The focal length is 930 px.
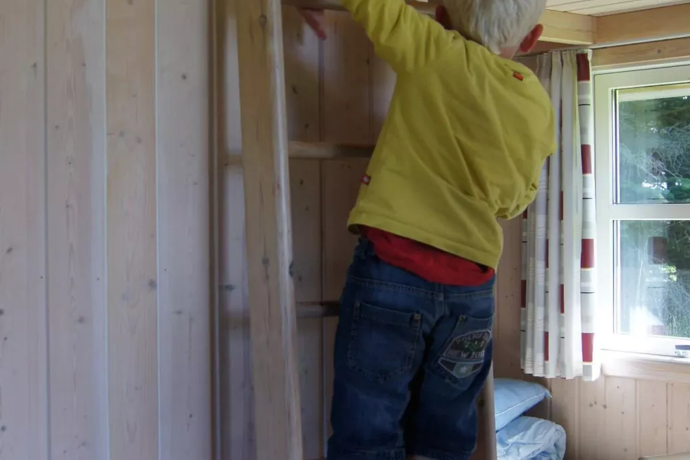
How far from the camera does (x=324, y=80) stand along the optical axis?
2.01 metres

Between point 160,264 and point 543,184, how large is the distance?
10.4 feet

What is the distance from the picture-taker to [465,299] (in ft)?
5.69

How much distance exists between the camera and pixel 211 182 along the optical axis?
1834mm

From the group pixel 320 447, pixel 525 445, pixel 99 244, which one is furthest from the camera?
pixel 525 445

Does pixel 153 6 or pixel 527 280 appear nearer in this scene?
pixel 153 6

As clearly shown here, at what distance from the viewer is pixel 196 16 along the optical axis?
1.81m

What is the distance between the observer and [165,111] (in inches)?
69.6

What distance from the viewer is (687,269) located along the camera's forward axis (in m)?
4.54

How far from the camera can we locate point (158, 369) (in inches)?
69.4

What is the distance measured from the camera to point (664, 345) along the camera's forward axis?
180 inches

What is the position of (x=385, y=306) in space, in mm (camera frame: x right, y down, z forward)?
(71, 136, 1671)

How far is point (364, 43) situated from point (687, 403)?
3014 mm

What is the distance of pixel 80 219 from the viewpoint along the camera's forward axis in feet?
5.45

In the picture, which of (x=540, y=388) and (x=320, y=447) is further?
(x=540, y=388)

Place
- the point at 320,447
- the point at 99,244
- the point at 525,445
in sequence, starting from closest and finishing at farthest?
the point at 99,244, the point at 320,447, the point at 525,445

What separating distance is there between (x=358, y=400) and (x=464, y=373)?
0.22 meters

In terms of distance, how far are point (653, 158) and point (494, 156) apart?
314 centimetres

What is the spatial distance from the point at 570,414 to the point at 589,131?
1.41m

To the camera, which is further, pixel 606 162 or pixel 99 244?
pixel 606 162

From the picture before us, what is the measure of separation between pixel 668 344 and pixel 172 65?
346 centimetres

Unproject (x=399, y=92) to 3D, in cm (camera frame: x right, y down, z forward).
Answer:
(10, -26, 174)

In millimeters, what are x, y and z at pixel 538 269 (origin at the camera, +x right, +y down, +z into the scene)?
(942, 193, 4649)
